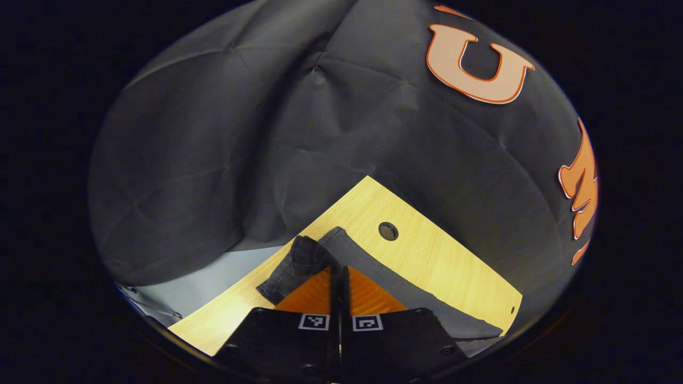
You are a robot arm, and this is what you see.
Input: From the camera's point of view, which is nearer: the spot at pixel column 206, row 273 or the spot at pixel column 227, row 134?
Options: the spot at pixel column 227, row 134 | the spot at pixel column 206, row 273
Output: the spot at pixel column 227, row 134
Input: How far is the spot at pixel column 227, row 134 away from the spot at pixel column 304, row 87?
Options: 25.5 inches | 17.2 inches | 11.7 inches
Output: 11.7 inches
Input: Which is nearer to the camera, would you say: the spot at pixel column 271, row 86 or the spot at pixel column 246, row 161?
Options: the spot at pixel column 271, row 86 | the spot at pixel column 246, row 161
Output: the spot at pixel column 271, row 86
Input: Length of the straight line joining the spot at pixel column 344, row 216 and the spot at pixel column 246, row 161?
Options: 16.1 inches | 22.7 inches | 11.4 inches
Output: 16.1 inches
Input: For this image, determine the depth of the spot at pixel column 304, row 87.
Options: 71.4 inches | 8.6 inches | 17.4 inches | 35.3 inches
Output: 17.4 inches
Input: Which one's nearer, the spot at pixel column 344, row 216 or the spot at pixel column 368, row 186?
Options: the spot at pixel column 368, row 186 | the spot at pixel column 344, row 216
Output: the spot at pixel column 344, row 216
